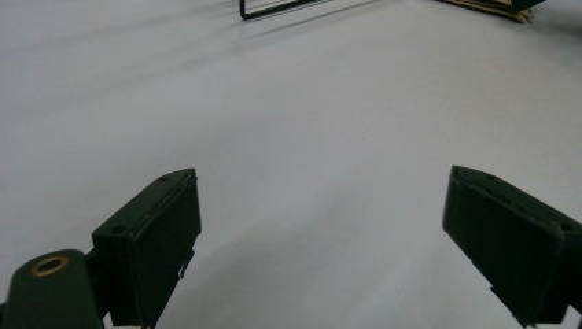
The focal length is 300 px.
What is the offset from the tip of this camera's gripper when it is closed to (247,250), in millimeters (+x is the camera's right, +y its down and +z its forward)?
(-29, 30, 18)

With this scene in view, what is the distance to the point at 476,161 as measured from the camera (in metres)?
0.18

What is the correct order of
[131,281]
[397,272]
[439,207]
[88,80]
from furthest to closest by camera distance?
[88,80], [439,207], [397,272], [131,281]

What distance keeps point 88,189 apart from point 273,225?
88 mm

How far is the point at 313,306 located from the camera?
12.0cm

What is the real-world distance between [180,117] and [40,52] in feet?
0.36

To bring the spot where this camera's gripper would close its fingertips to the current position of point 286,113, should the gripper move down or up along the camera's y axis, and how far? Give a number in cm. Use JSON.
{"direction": "up", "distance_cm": 4.0}

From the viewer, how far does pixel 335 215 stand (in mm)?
147

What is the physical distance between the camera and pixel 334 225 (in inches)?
5.64

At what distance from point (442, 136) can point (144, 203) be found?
181mm

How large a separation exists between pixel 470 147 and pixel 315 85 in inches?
4.25

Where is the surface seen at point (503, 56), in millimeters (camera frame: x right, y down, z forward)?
(190, -97, 265)

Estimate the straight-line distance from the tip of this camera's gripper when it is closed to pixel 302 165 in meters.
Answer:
0.05

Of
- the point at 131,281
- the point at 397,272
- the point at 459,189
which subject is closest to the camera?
the point at 131,281

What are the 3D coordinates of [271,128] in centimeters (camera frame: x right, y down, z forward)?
(-1.2, -2.2, 17.7)

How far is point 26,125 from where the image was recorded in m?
0.16

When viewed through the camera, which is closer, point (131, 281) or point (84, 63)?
point (131, 281)

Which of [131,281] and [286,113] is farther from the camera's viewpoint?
[286,113]

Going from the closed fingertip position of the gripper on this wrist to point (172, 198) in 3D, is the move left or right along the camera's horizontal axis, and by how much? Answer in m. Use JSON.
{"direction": "left", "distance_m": 0.040}

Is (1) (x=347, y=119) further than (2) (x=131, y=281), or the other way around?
(1) (x=347, y=119)

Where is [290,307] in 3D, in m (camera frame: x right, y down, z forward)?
(0.000, 0.057, 0.119)

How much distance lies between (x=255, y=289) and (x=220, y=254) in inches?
0.85

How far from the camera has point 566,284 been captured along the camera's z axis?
0.06 meters

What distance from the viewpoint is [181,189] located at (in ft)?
0.26

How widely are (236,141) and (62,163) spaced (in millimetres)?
86

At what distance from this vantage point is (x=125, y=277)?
6.1 centimetres

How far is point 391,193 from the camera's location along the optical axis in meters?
0.16
